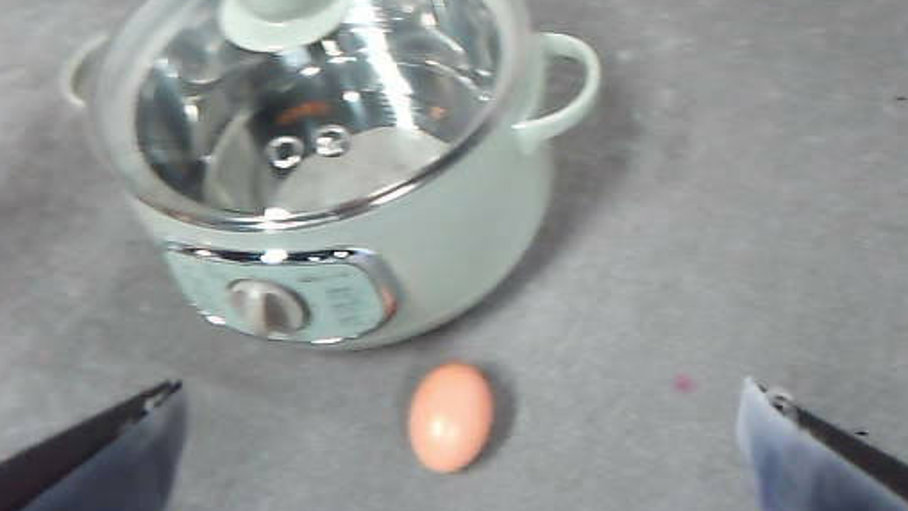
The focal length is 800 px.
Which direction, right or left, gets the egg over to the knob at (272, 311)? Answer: Left.
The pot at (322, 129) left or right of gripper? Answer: Left.
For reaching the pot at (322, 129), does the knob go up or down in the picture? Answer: Up.
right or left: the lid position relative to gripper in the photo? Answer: Left.
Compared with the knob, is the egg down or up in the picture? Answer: Down.
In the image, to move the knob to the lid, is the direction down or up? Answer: Up.
